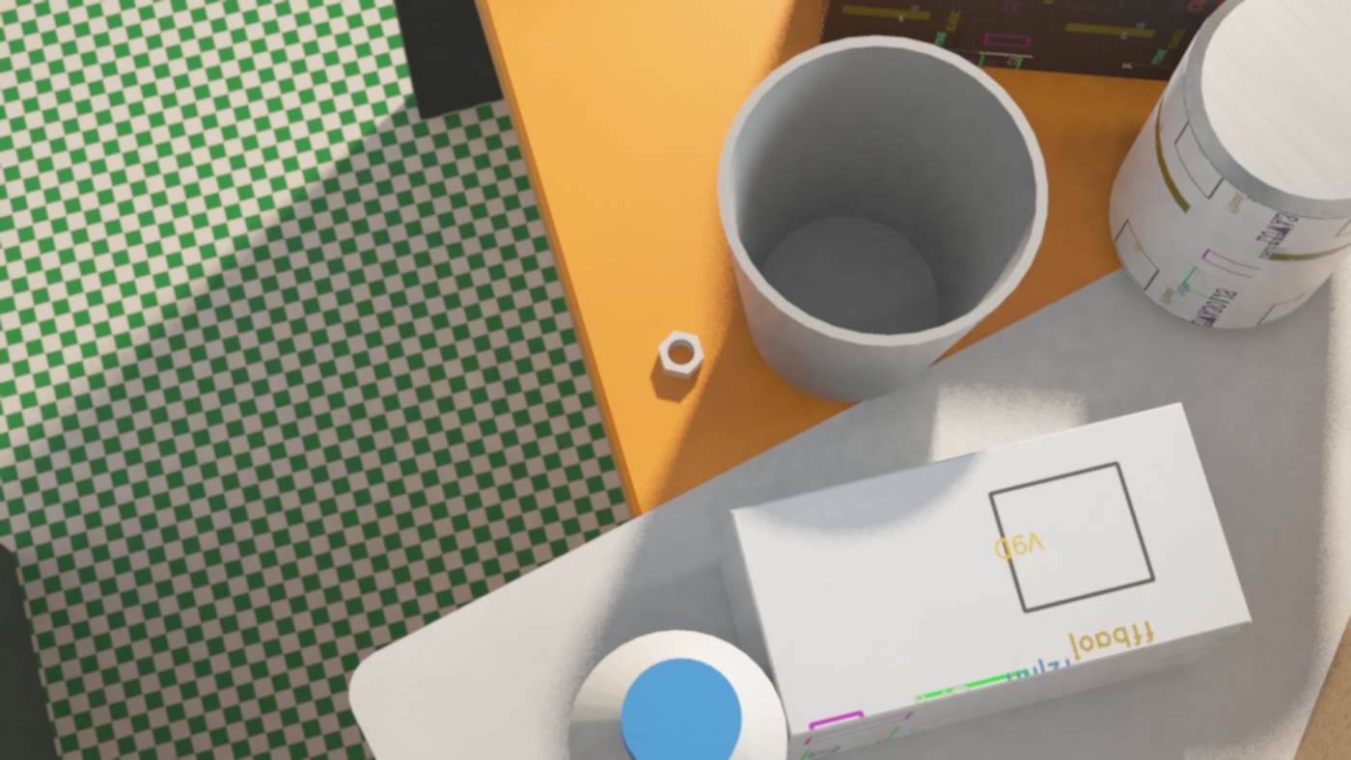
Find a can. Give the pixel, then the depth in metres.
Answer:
(1243, 167), 0.629 metres

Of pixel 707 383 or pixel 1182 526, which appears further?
pixel 707 383

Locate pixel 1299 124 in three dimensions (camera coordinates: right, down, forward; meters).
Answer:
(0.174, -0.071, 0.633)

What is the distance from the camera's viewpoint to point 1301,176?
62.9 cm

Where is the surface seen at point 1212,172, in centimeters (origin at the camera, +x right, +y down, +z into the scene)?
(15.0, -5.8, 63.7)

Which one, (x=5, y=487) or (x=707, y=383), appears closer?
(x=707, y=383)

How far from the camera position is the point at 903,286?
0.729 metres

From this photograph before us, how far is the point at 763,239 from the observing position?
71.5 centimetres

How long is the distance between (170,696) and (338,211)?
1.092 ft

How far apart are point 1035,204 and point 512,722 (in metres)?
0.222

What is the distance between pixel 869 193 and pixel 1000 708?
166 mm

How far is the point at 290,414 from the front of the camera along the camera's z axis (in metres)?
1.458

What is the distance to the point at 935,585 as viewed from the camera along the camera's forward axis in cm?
63.3

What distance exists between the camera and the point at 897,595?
63.2cm

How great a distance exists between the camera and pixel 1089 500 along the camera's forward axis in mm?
641

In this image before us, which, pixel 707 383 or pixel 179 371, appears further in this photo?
pixel 179 371

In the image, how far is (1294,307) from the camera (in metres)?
0.721

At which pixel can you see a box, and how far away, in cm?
(982, 582), 63.4 cm

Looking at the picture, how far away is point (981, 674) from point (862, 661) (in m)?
0.033
